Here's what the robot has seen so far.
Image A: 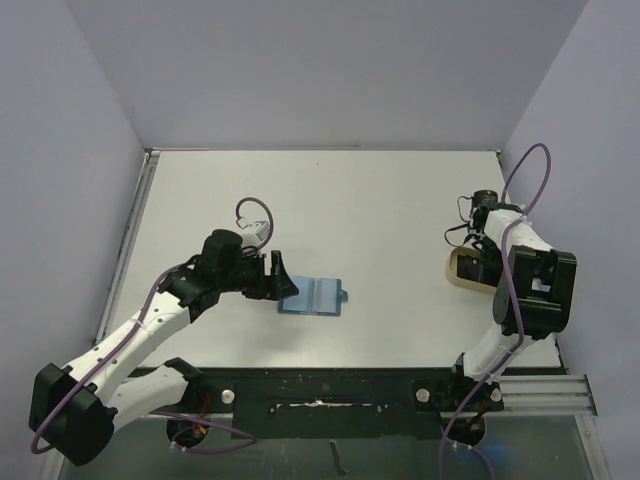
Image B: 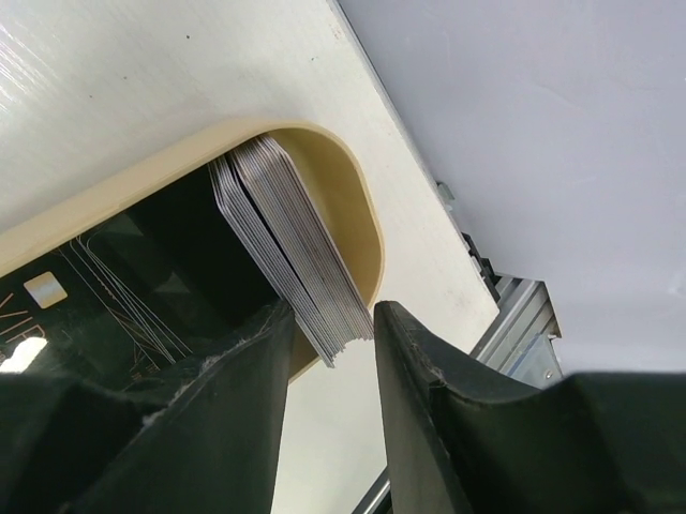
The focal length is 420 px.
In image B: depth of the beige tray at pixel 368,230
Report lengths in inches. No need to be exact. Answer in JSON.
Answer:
{"result_in": 7}
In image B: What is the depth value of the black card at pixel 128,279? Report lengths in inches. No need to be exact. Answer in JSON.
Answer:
{"result_in": 6}
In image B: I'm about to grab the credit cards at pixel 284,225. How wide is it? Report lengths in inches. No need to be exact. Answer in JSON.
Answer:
{"result_in": 1}
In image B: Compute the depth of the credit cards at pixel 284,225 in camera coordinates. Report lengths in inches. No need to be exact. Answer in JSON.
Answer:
{"result_in": 6}
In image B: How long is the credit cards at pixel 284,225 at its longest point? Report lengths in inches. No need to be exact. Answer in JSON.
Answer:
{"result_in": 3}
